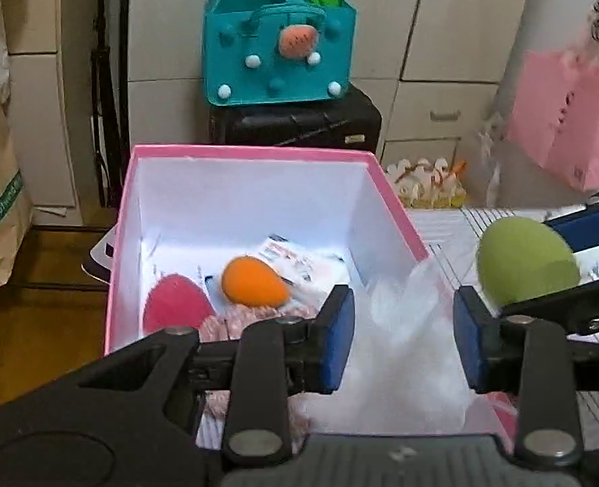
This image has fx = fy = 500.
[request] How far does the spot at (485, 226) lie from the point of view of this shot? In inches, please.
[reply] 21.7
[request] is the spot at (43, 300) behind the spot at (586, 117) depth-wise
Yes or no?
[reply] yes
[request] Depth estimate for the spot at (331, 80), please. In inches, please.
[reply] 38.6
[request] For this photo, is the spot at (429, 38) or the spot at (204, 382) closer to the camera?
[reply] spot at (204, 382)
[request] If you stretched a string from the spot at (485, 226) straight to the spot at (331, 80), how long would it be? In inches, please.
[reply] 21.8
